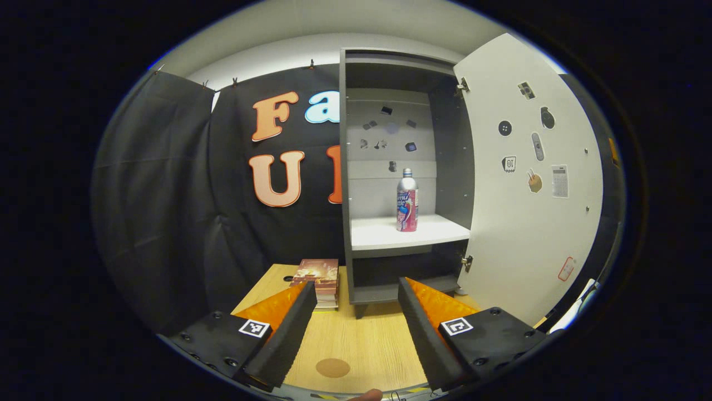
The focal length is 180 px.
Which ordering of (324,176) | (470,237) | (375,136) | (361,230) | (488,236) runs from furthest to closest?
(324,176)
(375,136)
(361,230)
(470,237)
(488,236)

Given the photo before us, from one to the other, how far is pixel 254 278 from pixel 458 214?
1255 mm

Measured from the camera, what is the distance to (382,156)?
70.2cm

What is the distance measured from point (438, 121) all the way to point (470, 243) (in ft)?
1.773

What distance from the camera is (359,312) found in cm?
51.8

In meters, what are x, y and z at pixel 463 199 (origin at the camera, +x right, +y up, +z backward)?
(0.355, 0.015, -0.504)

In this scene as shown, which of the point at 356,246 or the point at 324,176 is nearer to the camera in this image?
the point at 356,246

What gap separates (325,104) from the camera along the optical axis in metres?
0.835

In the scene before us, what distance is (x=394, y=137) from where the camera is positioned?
686 mm

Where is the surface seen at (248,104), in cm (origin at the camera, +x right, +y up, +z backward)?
(-65.8, 69.7, -79.8)

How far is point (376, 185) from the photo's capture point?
0.714 meters

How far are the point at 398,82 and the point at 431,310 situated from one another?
79.0 cm

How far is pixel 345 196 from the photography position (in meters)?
0.396

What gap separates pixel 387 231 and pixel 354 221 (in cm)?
17.4

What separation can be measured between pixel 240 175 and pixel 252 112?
450mm

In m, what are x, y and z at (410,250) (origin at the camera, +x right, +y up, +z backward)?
(0.245, -0.234, -0.725)

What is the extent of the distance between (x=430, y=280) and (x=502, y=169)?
0.449 metres

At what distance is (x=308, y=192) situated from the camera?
89.3 centimetres

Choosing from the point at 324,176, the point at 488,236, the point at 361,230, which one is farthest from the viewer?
the point at 324,176

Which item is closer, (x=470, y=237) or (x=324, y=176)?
(x=470, y=237)

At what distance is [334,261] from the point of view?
0.768 m

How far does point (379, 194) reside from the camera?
721mm
